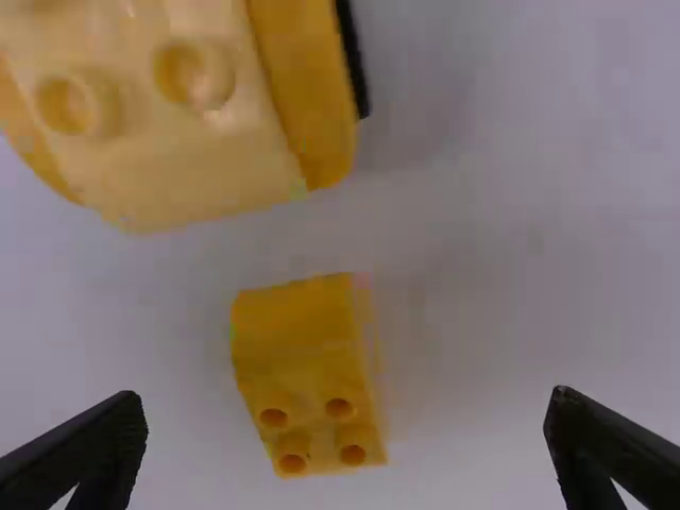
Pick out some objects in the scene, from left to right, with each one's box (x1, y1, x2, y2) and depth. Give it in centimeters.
- yellow toy block: [0, 0, 357, 232], 5.7 cm
- yellow toy block: [231, 273, 387, 478], 9.7 cm

